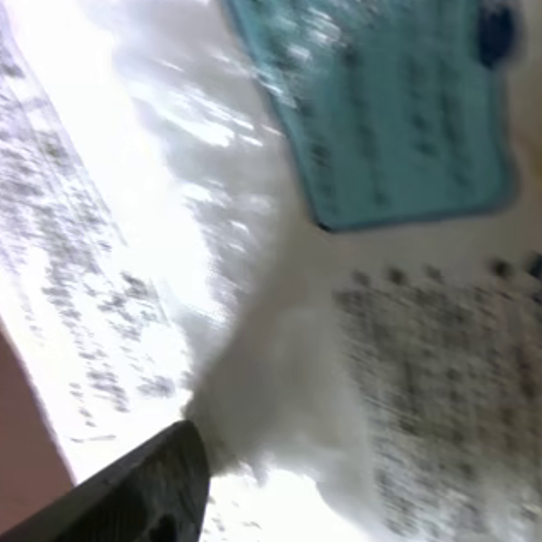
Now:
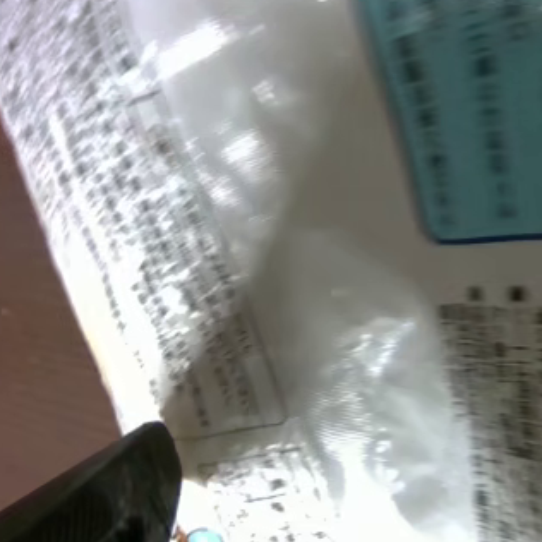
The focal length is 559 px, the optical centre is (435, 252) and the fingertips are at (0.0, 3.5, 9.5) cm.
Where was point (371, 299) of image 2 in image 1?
[275, 291]
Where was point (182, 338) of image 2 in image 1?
[96, 339]
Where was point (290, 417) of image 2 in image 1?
[210, 410]
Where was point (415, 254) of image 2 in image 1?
[308, 244]
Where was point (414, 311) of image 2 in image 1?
[310, 300]
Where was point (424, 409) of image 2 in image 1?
[327, 395]
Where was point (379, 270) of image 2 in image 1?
[281, 262]
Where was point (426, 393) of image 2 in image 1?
[327, 379]
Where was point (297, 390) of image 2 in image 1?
[213, 383]
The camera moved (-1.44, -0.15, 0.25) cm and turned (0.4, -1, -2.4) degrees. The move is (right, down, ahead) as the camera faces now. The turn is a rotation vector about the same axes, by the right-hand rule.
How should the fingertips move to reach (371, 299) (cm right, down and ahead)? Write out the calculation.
Same point in image 1: (275, 291)
Lens distortion: small
Without the rotation = (275, 291) rotated by (-0.4, 1, 2.4) degrees = (284, 288)
Parallax in x = 284 - 371 = -87 px
Pixels from centre = 284 - 435 = -151 px
Depth = (focal length × move right - pixels from centre × move ahead) / parallax = (559 × (-1.44) - (-151) × 0.25) / (-87) = (-804.96 - (-37.75)) / (-87) = -767.21 / (-87) = 8.8 cm
Right of the camera = (x - centre x) × depth / focal length = (371 - 435) × 8.8 / 559 = -1.0 cm
Down from the camera = (y - centre y) × depth / focal length = (299 - 252) × 8.8 / 559 = 0.7 cm
Offset = (right, down, depth) - fingertips = (-1.0, 0.7, 8.8) - (0.0, 3.5, 9.5) = (-1.0, -2.8, -0.7) cm
Between the fingers? no
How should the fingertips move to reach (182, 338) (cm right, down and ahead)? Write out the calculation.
Same point in image 1: (96, 339)
Lens distortion: small
Without the rotation = (96, 339) rotated by (-0.4, 1, 2.4) degrees = (105, 328)
Parallax in x = 105 - 182 = -77 px
Pixels from centre = 105 - 435 = -330 px
Depth = (focal length × move right - pixels from centre × move ahead) / parallax = (559 × (-1.44) - (-330) × 0.25) / (-77) = (-804.96 - (-82.5)) / (-77) = -722.46 / (-77) = 9.4 cm
Right of the camera = (x - centre x) × depth / focal length = (182 - 435) × 9.4 / 559 = -4.3 cm
Down from the camera = (y - centre y) × depth / focal length = (338 - 252) × 9.4 / 559 = 1.4 cm
Offset = (right, down, depth) - fingertips = (-4.3, 1.4, 9.4) - (0.0, 3.5, 9.5) = (-4.3, -2.1, -0.1) cm
Between the fingers? no
